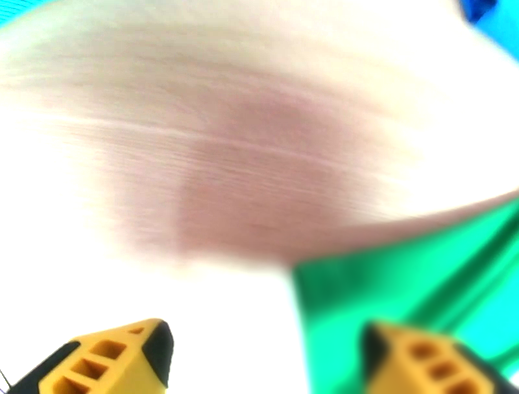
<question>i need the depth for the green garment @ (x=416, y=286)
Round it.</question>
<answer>around 13 cm</answer>
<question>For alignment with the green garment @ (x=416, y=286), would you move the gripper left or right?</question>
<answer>right</answer>
